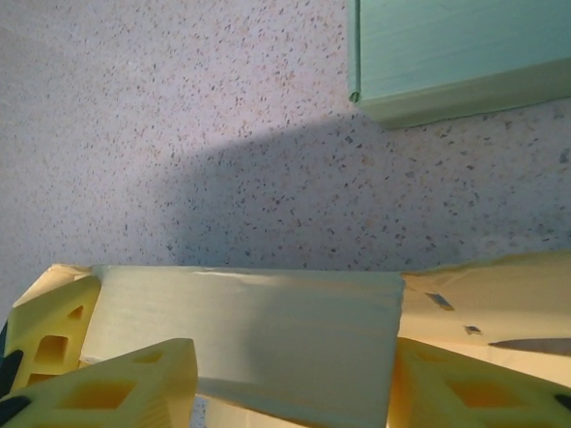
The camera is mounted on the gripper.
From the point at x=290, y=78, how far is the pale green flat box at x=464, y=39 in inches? Estimated: 4.6 inches.
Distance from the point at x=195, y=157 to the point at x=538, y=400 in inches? They're about 10.2 inches apart.
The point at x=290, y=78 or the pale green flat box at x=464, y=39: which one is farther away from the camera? The point at x=290, y=78 is farther.
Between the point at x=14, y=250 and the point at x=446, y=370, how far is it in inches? approx 22.3 inches
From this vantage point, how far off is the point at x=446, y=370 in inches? It's roughly 2.8 inches from the lens.
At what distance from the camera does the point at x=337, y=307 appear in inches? Approximately 3.6 inches.
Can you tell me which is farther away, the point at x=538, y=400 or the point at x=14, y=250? The point at x=14, y=250 is deeper.
